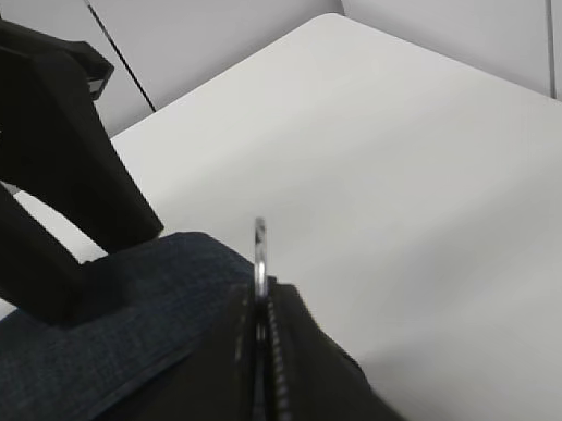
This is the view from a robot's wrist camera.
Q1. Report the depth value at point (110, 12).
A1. Around 0.706 metres.

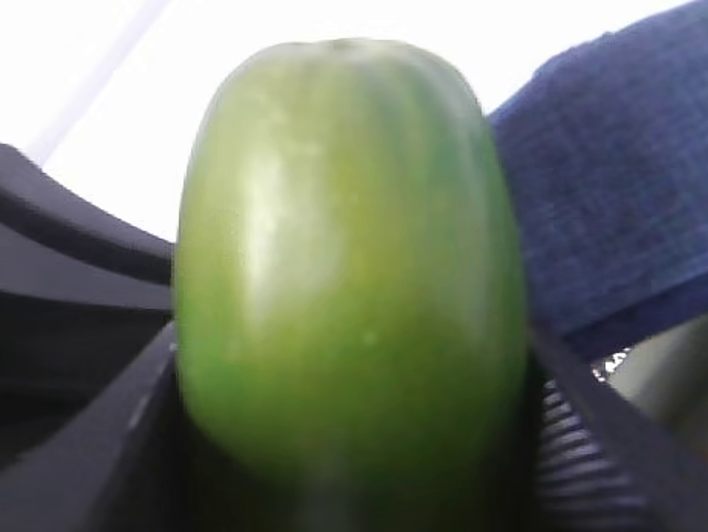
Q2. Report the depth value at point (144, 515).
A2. Around 0.086 metres.

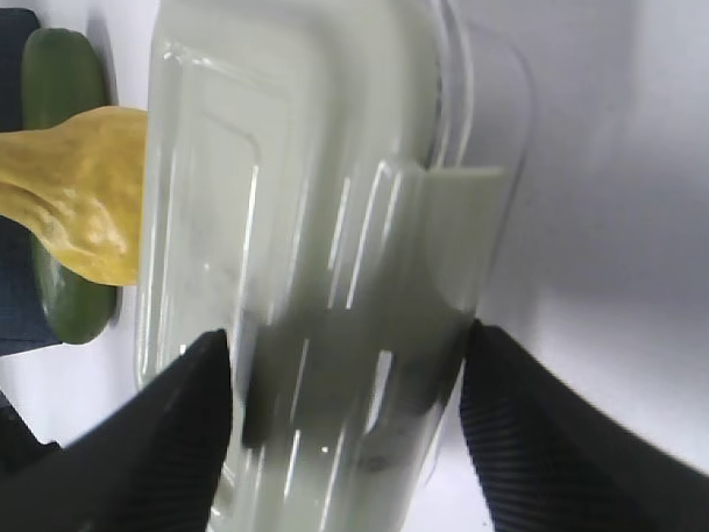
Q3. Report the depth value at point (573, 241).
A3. Around 0.135 metres.

